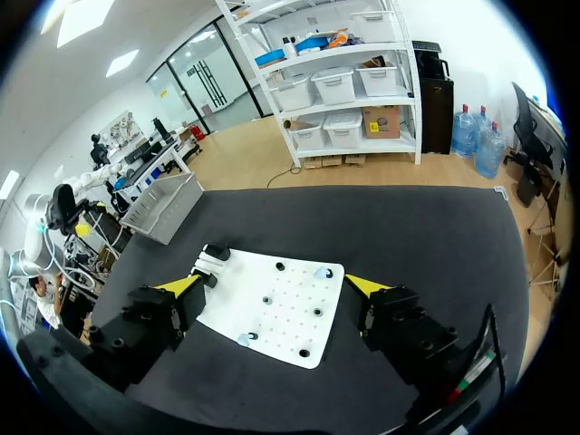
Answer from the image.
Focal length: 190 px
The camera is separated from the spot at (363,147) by 1.42 m.
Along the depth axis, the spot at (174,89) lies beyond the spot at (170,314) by 3.23 m.
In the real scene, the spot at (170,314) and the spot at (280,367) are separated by 0.22 m, point to point.
